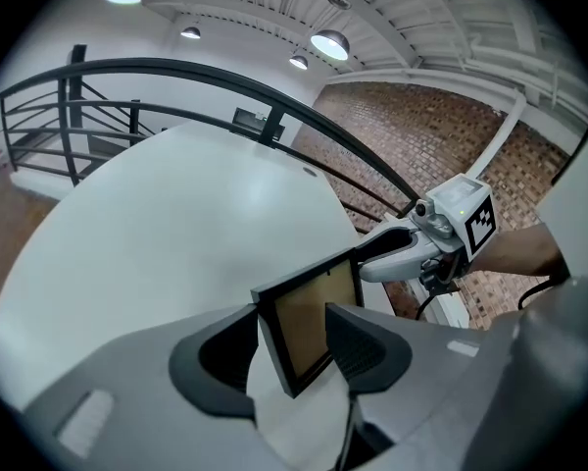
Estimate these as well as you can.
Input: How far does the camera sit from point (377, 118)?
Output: Roughly 6.2 feet.
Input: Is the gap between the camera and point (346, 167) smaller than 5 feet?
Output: No.
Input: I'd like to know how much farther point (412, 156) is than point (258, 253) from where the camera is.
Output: Roughly 3.8 feet.
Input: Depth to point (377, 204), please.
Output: Roughly 5.8 feet.
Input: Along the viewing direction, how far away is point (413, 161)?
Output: Roughly 4.5 feet.
